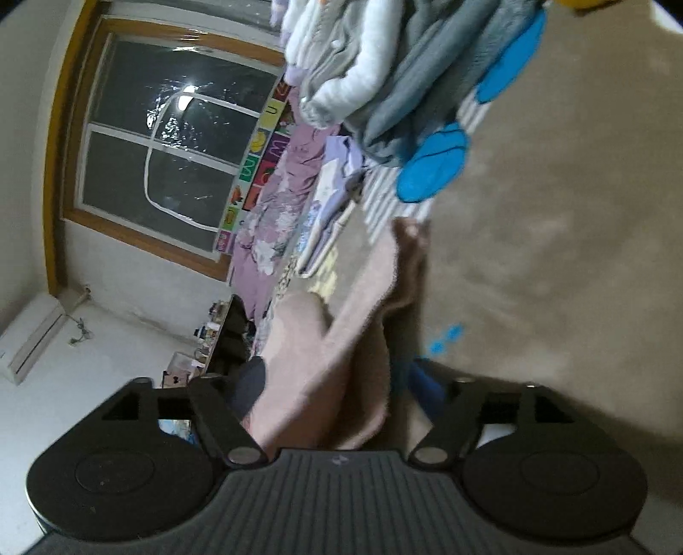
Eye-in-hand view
the point at (501, 401) z distance from camera ... 7.5cm
more distant of the point at (292, 48) / the point at (312, 417) ... the point at (292, 48)
depth at the point at (365, 236) ... 32.0cm
the point at (176, 440) depth (from camera) ... 5.5cm
estimated depth of the point at (75, 321) ... 195.3cm
distance from the point at (176, 440) to the point at (75, 321) ... 286.1cm
depth of the point at (98, 369) ... 181.2cm
point-to-point distance the point at (312, 417)–the point at (501, 401) ... 8.8cm
